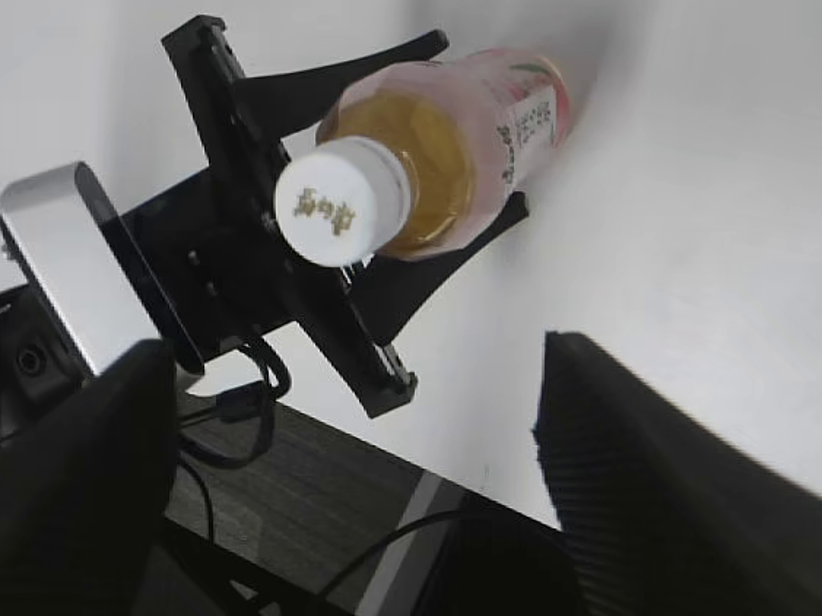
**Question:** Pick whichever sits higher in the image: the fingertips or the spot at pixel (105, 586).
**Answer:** the fingertips

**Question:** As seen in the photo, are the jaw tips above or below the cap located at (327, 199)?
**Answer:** below

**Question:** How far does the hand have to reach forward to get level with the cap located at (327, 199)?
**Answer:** 5.6 centimetres

